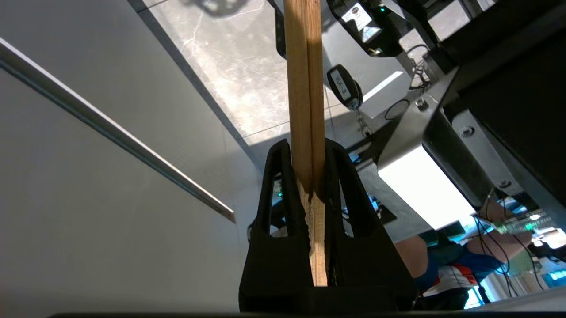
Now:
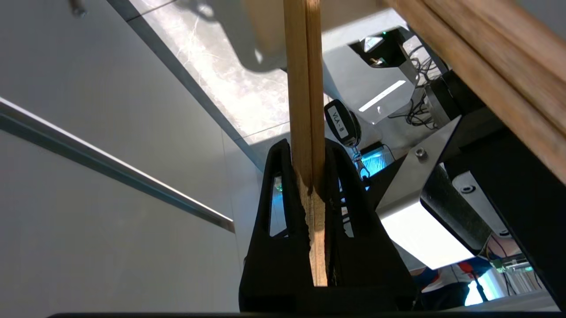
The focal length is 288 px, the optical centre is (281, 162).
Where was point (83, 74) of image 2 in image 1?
[93, 49]
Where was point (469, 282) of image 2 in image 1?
[469, 288]
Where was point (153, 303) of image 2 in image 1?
[155, 272]
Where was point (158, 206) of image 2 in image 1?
[162, 182]
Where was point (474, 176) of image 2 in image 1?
[473, 115]
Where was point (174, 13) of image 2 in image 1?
[179, 7]
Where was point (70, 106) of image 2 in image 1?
[80, 75]
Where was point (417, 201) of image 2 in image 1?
[419, 146]
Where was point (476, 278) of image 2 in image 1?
[477, 282]
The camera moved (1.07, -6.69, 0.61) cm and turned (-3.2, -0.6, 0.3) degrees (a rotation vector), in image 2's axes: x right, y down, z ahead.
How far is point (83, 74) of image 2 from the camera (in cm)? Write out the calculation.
Same point in image 1: (93, 49)
Lens distortion: small
Corrected for the turn = (93, 49) rotated by (3.2, 0.6, -0.3) degrees = (92, 32)
Disparity in y = 32 - 74 = -42 px
Pixels from centre = 32 - 162 = -130 px
Depth = (focal length * move down - pixels from centre * move ahead) / disparity = (288 * (-6.69) - (-130) * 0.61) / (-42) = (-1926.72 - (-79.3)) / (-42) = -1847.42 / (-42) = 44.0 cm
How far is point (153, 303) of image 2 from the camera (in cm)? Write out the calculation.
Same point in image 1: (155, 272)
Lens distortion: small
Corrected for the turn = (155, 272) rotated by (3.2, 0.6, -0.3) degrees = (161, 254)
Disparity in y = 254 - 303 = -49 px
Pixels from centre = 254 - 162 = 92 px
Depth = (focal length * move down - pixels from centre * move ahead) / disparity = (288 * (-6.69) - 92 * 0.61) / (-49) = (-1926.72 - 56.12) / (-49) = -1982.84 / (-49) = 40.5 cm
